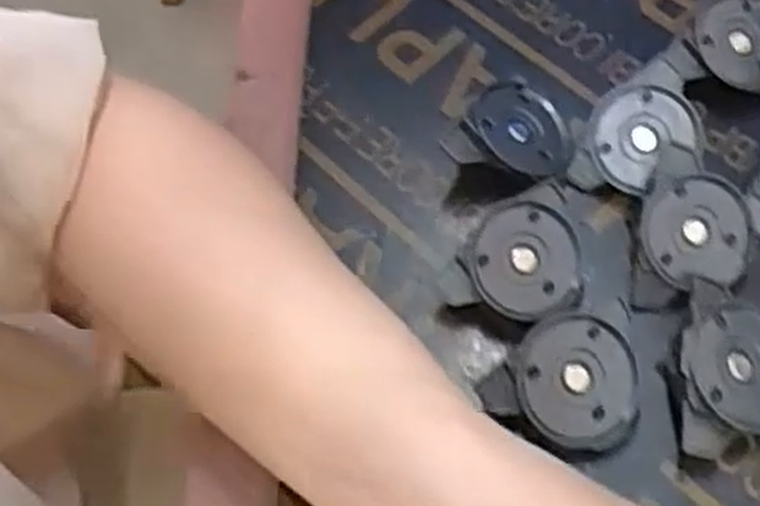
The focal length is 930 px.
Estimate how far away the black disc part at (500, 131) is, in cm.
37.0
